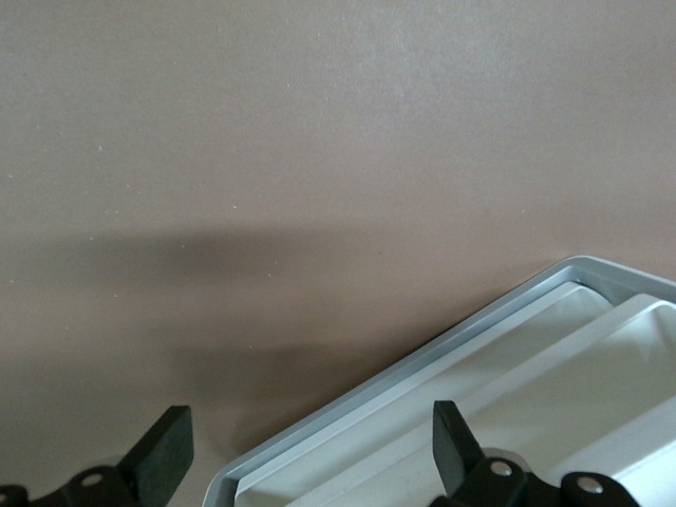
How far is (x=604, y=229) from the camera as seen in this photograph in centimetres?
26.1

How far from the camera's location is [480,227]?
0.838 feet

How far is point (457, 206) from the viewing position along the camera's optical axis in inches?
9.88

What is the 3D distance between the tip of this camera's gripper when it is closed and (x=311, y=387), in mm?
115

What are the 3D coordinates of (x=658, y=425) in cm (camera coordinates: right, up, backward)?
(11.6, -6.1, -14.9)

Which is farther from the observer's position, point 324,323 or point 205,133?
point 324,323

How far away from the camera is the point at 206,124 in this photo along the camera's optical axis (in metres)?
0.23

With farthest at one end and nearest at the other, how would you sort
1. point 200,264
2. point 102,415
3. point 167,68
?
point 102,415
point 200,264
point 167,68

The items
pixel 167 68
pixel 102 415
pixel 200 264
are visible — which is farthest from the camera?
pixel 102 415

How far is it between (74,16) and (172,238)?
124mm

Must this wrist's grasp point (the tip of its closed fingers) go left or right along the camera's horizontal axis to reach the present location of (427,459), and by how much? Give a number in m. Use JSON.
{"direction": "right", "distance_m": 0.052}

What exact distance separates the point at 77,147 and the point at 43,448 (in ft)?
0.67

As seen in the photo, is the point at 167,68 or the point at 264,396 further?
the point at 264,396

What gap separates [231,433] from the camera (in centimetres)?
28.2

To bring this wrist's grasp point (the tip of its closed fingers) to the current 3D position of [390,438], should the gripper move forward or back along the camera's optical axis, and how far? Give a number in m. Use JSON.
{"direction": "forward", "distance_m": 0.075}

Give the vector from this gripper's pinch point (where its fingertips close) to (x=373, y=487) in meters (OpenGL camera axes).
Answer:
(0.026, -0.050, -0.034)

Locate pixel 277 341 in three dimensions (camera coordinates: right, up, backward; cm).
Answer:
(-4.2, -5.4, -26.6)

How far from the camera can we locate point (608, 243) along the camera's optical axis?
264 millimetres

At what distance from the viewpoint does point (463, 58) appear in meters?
0.23

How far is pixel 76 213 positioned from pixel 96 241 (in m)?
0.02

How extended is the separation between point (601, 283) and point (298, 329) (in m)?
0.18

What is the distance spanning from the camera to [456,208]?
251mm

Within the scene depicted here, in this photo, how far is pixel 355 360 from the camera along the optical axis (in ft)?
0.90

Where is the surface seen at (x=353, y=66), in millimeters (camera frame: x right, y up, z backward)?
(7, 106, -226)

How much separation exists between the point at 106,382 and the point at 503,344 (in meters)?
0.25

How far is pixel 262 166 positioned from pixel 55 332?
0.17 meters
